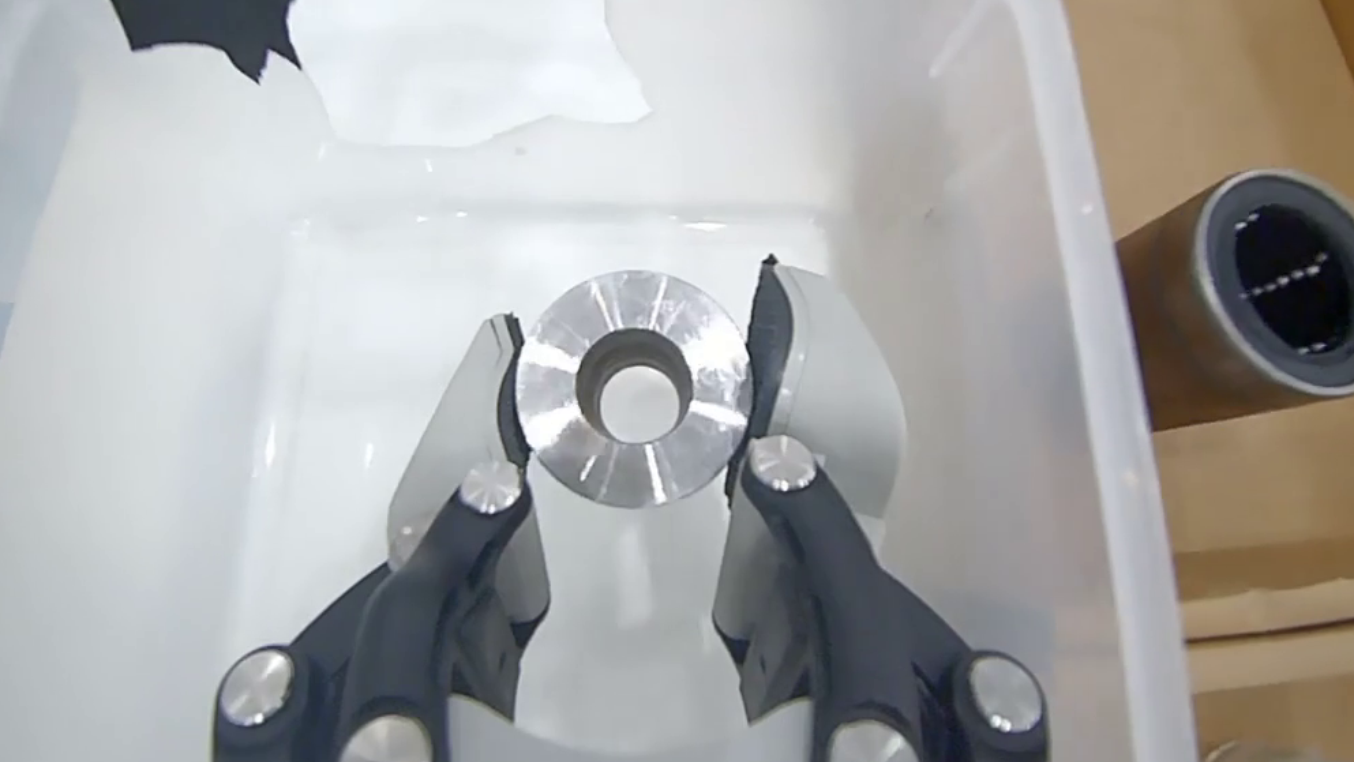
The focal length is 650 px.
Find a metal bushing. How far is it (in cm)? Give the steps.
Pixel: (611, 323)
Opposite edges: (633, 270), (633, 507)
Size in the image = 507 - 270 = 237 px
Real size ≈ 3.9 cm
Distance = focal length × real size / size in the image = 650 × 3.9 / 237 = 10.7 cm
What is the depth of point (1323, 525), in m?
0.18
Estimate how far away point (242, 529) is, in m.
0.18
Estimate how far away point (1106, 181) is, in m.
0.21
